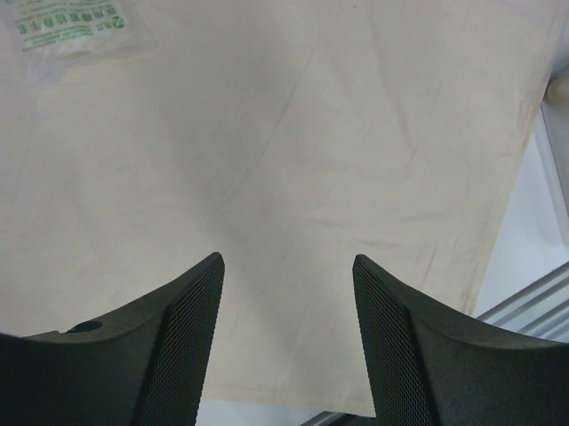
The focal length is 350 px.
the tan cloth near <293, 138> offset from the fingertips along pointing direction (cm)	18.3
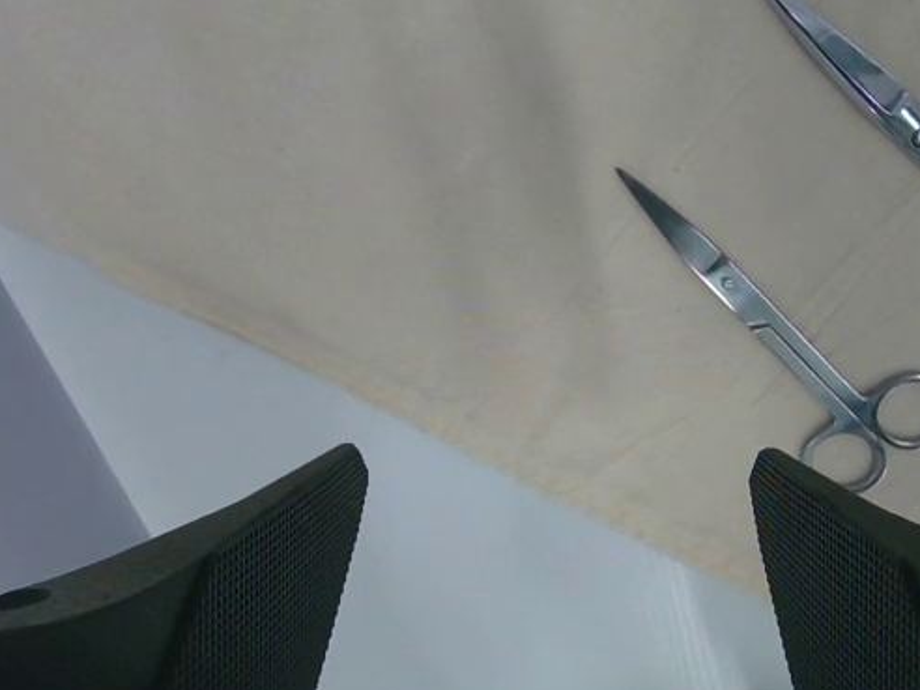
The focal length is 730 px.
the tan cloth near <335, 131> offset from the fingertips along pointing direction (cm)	11.3
